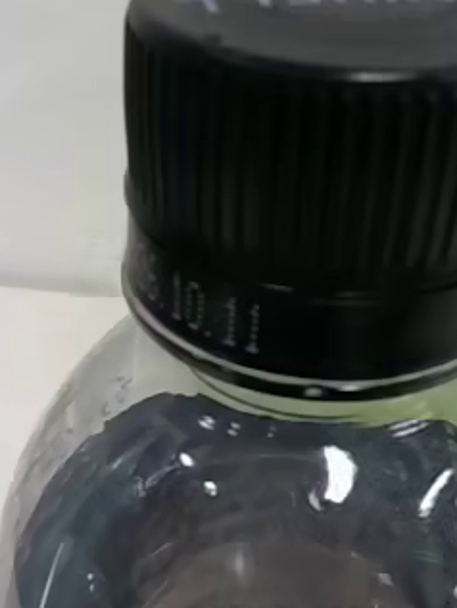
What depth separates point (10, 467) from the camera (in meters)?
0.337

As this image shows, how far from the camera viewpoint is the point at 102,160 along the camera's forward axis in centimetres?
44.8

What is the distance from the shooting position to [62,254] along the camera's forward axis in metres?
0.478

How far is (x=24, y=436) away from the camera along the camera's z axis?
0.356m

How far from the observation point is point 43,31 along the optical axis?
1.373 ft

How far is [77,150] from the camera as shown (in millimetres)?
447

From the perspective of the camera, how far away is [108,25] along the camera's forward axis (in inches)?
16.31

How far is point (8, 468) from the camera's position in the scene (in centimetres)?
33.5

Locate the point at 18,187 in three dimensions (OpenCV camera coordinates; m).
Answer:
(-0.122, -0.068, 0.459)

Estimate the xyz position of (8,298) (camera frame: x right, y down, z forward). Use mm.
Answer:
(-134, -3, 474)

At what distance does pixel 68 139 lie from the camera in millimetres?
444
